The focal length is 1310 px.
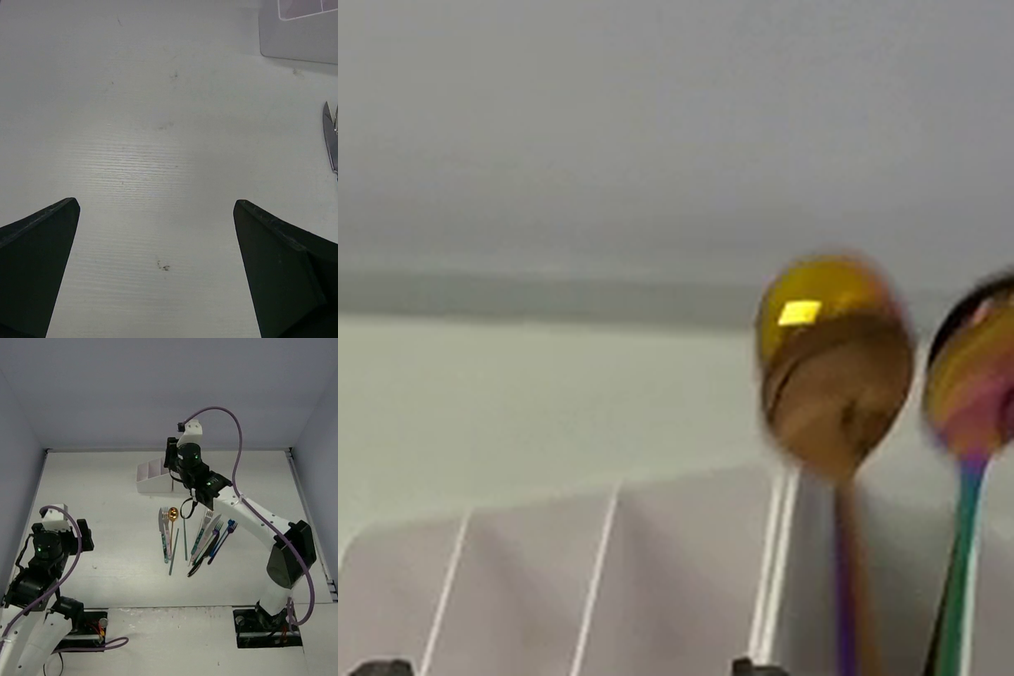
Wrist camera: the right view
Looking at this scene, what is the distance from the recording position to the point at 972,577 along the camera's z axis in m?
0.34

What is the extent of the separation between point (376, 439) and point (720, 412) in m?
0.14

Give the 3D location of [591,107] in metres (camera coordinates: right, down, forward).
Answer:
(-0.032, -0.085, 0.502)

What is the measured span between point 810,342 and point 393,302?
1.000 feet

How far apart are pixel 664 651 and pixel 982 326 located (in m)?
0.13

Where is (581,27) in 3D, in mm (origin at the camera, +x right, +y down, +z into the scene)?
(-34, -107, 473)

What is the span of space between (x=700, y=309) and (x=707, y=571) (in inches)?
8.68

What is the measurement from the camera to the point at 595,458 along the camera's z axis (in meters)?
0.51

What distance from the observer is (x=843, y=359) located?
12.32 inches

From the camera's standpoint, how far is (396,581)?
15.75 inches

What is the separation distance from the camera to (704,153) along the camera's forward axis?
0.51 meters

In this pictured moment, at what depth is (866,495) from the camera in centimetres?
34.9

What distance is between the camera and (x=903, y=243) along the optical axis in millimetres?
538

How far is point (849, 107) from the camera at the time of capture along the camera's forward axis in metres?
0.49

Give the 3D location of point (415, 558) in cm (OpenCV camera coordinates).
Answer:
(-8.1, 6.9, 39.9)

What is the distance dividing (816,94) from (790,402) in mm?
200

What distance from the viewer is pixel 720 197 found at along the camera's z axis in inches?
20.87
